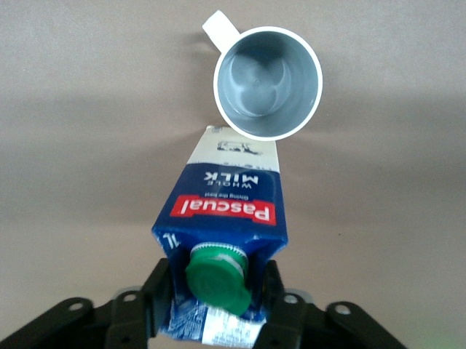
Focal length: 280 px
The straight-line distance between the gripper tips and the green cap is 42 millimetres.
